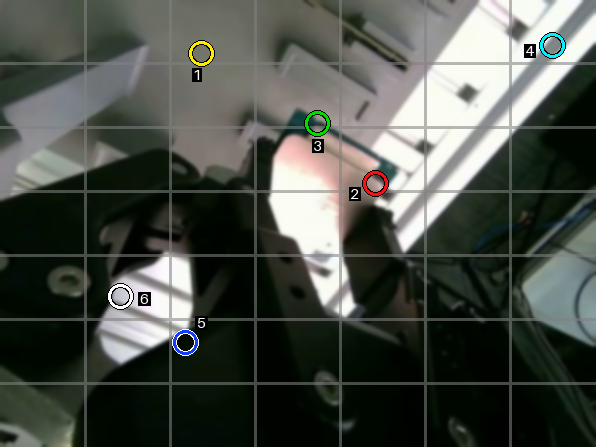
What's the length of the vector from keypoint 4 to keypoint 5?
25.3 cm
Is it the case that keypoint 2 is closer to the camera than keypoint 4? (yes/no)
yes
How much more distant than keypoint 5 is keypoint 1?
15.0 cm
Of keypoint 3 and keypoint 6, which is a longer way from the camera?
keypoint 6
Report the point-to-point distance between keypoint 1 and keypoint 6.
21.1 cm
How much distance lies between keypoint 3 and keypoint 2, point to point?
3.0 cm
